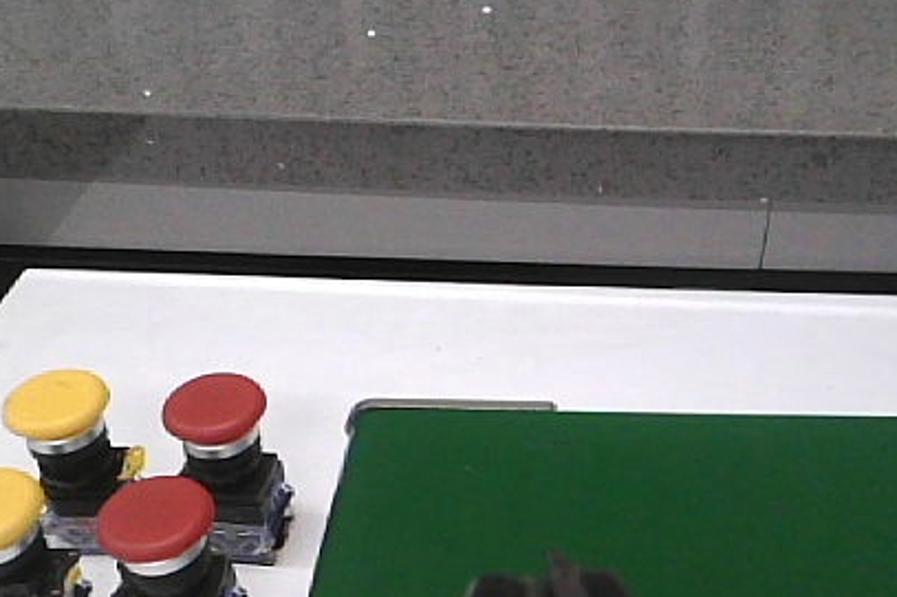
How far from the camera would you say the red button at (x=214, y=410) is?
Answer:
It's 15.9 in away.
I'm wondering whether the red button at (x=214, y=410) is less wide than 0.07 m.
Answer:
Yes.
